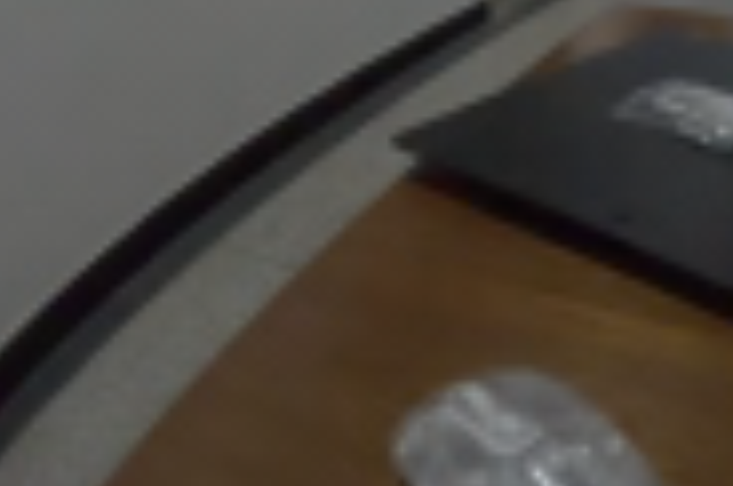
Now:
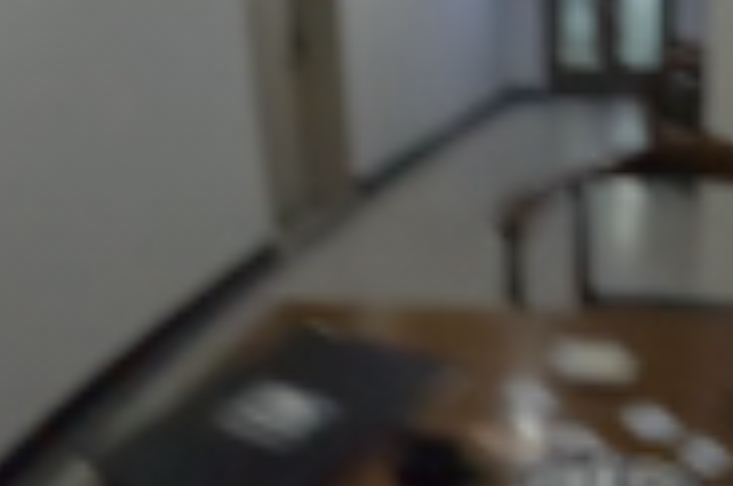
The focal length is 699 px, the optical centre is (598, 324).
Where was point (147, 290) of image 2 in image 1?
[349, 41]
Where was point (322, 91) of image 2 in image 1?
out of view
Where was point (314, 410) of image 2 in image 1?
out of view
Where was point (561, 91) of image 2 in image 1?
out of view
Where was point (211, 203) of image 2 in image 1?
out of view
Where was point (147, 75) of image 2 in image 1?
out of view
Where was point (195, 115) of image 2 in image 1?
out of view
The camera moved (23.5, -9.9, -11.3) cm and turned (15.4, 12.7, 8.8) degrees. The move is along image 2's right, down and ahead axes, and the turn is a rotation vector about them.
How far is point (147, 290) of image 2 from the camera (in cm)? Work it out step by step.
Same point in image 1: (349, 41)
Lens distortion: too large to triangulate
Depth ≈ 218.8 cm
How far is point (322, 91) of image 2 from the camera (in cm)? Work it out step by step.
Same point in image 1: out of view, so can't triangulate
Depth ≈ 353.0 cm
